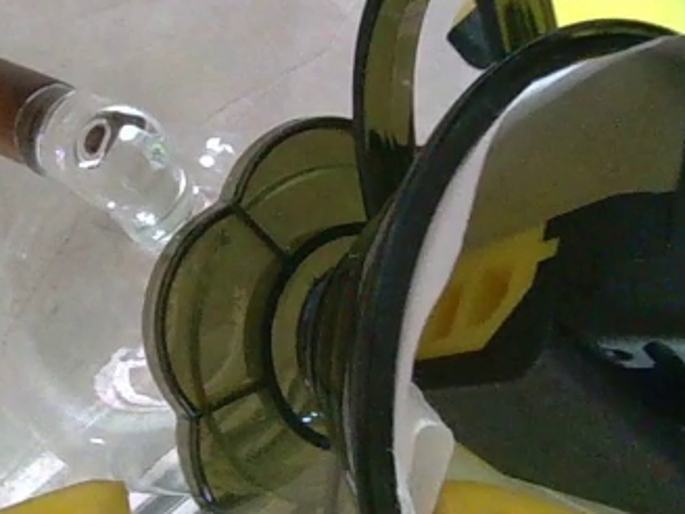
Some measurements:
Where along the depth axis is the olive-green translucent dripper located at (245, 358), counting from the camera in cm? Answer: 16.9
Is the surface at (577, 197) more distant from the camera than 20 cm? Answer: No.
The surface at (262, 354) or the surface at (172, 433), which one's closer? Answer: surface at (262, 354)
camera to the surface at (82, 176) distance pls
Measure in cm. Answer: 15.6
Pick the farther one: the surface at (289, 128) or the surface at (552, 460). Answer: surface at (289, 128)
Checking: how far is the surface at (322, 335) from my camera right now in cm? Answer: 16.4
